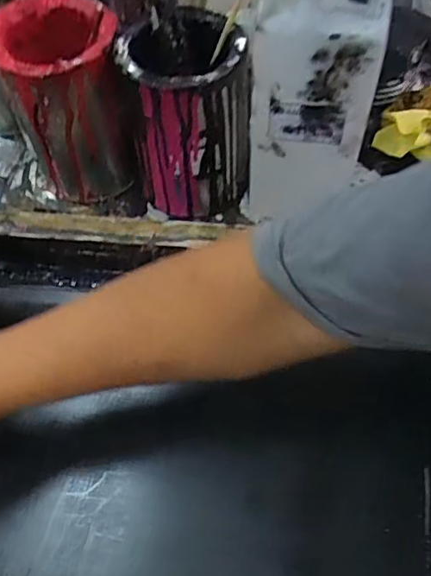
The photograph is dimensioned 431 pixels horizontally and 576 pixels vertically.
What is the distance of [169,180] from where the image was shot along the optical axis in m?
0.542

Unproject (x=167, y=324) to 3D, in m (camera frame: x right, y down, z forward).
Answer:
(-0.029, 0.025, 0.334)

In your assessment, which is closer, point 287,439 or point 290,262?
point 290,262

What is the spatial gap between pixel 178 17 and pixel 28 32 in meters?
0.152

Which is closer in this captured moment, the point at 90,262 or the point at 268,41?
the point at 268,41

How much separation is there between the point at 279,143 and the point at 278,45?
0.277ft

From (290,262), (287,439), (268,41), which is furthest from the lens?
(287,439)

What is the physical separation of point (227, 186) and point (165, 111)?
105 millimetres

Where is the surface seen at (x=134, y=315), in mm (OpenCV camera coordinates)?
(-50, 20, 338)

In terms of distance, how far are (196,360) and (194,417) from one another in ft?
0.496

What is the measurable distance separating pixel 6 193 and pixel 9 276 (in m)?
0.118

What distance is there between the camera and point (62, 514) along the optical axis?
15.23 inches

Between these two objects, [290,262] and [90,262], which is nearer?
[290,262]

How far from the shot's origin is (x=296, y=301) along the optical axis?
0.313 meters

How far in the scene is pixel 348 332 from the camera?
1.017 ft

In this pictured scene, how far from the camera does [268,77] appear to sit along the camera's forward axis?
446 millimetres

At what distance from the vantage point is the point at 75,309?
34.8 cm

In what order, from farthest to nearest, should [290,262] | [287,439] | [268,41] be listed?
1. [287,439]
2. [268,41]
3. [290,262]

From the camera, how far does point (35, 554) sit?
36.9 cm

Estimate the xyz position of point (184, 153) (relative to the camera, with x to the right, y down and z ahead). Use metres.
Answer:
(-0.026, -0.114, 0.512)

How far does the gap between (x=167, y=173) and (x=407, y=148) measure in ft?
0.775

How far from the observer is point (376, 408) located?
48.2cm

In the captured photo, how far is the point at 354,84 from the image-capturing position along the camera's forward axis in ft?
1.422
